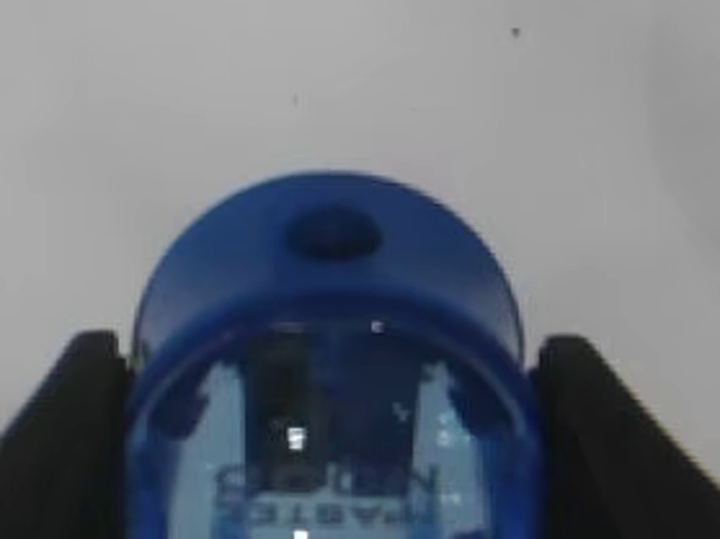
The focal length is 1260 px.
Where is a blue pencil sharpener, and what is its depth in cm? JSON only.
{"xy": [339, 442], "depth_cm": 10.1}
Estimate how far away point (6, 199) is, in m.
0.261
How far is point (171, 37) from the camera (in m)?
0.254
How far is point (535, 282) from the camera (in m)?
0.250
